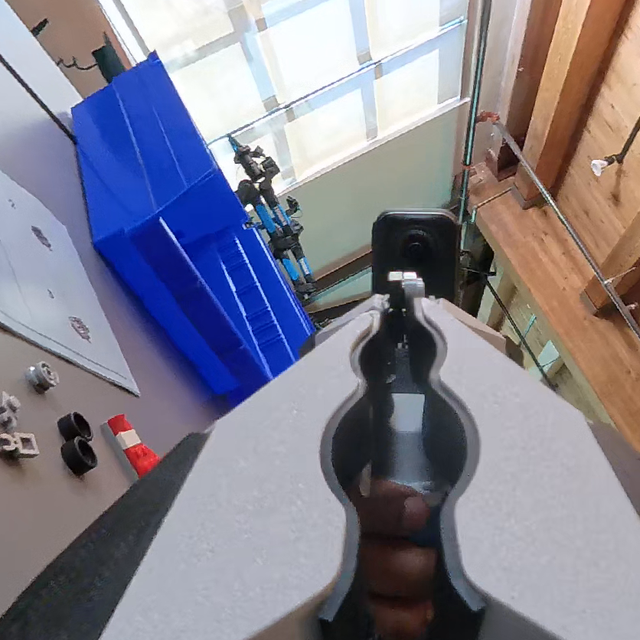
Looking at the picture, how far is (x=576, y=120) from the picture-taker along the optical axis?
4707mm

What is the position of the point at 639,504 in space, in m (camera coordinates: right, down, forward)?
(0.043, 0.025, 0.075)

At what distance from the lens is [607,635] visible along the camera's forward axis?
5.9cm

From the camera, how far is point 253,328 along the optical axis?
0.650 metres

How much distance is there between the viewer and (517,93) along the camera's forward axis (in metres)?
4.870

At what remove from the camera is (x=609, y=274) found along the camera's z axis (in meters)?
4.668

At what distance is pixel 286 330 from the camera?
63.6 cm

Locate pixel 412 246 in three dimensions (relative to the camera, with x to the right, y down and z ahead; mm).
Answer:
(50, -35, 311)

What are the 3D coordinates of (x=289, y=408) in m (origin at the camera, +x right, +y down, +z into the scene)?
(-0.004, 0.015, 0.100)

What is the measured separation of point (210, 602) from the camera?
6.9cm

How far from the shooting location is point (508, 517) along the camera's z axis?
0.247 ft

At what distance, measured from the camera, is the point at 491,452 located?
8.7 centimetres
